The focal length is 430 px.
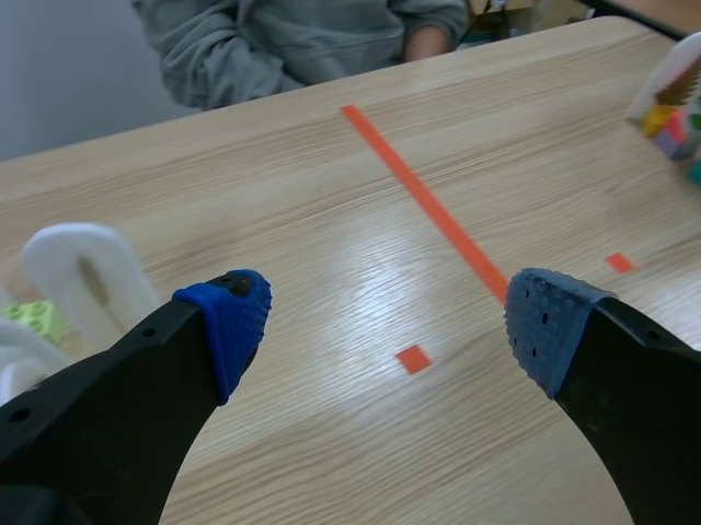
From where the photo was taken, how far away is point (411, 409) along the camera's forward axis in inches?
11.98

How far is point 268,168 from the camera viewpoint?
0.460 m

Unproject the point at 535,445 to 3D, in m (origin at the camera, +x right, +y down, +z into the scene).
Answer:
(0.123, 0.118, 0.290)

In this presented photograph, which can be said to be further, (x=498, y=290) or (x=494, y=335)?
(x=498, y=290)

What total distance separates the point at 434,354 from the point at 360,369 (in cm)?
5.8

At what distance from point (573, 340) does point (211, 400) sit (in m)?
0.085

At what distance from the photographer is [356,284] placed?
36.9cm

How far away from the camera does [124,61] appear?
0.894 m

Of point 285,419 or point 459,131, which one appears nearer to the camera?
point 285,419

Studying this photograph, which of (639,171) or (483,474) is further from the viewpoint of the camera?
(639,171)

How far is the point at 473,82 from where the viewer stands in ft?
1.885

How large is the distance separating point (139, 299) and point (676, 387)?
9.95 inches

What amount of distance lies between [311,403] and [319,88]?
418 millimetres

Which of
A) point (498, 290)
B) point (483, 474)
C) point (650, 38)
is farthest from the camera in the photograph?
point (650, 38)

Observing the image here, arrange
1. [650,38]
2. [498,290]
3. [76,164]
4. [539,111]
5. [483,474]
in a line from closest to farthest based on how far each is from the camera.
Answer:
[483,474] < [498,290] < [76,164] < [539,111] < [650,38]

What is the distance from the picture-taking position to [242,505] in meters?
0.266

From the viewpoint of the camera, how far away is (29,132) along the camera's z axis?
2.900ft

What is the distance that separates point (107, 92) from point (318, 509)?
3.225 feet

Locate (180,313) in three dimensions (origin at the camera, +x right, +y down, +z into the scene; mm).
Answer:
(-38, 9, 94)

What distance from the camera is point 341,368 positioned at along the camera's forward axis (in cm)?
32.3

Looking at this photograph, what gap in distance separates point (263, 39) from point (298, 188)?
414mm

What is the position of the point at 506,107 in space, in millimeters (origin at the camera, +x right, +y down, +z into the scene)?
(191, -208, 539)

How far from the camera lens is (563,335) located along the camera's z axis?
9.8 cm
